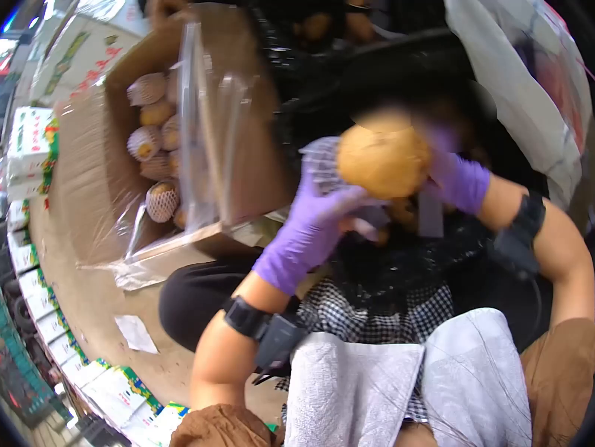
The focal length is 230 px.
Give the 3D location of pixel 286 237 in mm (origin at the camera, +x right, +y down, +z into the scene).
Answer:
(-11, 14, 236)

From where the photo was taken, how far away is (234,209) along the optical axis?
30.9 centimetres

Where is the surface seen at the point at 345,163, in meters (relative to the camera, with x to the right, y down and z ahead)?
(0.045, -0.056, 0.206)

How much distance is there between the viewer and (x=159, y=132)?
1.318 ft

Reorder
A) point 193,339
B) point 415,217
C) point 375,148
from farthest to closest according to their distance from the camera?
point 415,217, point 193,339, point 375,148

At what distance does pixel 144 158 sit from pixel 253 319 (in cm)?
40.5

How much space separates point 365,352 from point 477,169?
245mm

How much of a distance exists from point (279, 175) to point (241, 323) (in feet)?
0.74

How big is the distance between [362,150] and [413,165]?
1.86 inches

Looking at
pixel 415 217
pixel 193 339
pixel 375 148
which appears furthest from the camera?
pixel 415 217

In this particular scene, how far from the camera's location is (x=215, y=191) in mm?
300

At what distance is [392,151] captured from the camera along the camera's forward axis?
0.17 meters

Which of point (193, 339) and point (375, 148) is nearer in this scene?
point (375, 148)

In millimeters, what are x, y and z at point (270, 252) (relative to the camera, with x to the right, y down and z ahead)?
(-29, 31, 244)

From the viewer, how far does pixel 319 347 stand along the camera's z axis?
8.07 inches

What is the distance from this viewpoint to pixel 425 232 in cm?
42.4

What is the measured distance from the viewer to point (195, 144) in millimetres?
291

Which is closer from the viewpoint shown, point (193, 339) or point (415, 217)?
point (193, 339)

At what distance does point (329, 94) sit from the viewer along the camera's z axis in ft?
1.04

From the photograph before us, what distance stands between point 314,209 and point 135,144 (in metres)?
0.41

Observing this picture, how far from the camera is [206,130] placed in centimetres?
28.7

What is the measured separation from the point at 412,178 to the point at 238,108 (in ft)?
0.86
